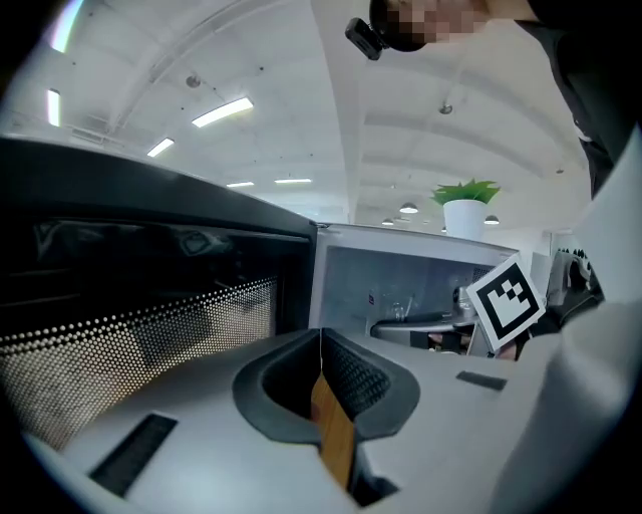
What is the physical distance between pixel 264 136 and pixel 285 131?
668mm

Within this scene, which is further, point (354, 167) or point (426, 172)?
point (426, 172)

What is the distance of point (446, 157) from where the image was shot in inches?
125.36

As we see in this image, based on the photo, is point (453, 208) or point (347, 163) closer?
point (453, 208)

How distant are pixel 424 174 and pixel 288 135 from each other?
15.023 ft

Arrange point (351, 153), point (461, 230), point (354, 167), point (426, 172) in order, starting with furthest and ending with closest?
point (426, 172), point (354, 167), point (351, 153), point (461, 230)

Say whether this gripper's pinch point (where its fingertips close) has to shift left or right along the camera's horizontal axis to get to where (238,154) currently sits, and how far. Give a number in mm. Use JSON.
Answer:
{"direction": "left", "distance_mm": 2864}

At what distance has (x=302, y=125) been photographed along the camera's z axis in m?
3.105

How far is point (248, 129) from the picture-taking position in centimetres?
308.9

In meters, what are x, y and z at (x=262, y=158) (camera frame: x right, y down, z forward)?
(-2.091, -3.477, 4.660)

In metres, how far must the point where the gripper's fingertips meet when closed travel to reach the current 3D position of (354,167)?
2.642

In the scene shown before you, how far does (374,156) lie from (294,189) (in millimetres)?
3390

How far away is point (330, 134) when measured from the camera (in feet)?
11.144

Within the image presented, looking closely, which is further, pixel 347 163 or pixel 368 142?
pixel 368 142

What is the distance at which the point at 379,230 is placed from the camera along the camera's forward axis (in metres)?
0.197

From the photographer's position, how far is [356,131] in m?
1.359

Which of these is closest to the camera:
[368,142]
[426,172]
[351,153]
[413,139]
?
[351,153]

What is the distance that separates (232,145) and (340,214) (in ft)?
15.162

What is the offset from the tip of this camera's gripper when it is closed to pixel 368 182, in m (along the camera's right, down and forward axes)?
(1.903, -3.025, 5.519)

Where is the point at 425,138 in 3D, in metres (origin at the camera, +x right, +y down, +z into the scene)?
(2.605, -2.940, 2.768)

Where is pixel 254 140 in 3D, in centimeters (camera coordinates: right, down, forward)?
(-196.0, -340.0, 360.8)

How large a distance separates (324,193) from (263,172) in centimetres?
283.0

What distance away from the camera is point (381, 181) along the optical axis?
5396 mm

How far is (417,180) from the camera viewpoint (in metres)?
4.748

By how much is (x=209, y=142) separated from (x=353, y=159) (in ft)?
15.051

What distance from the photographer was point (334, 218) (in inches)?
242.27
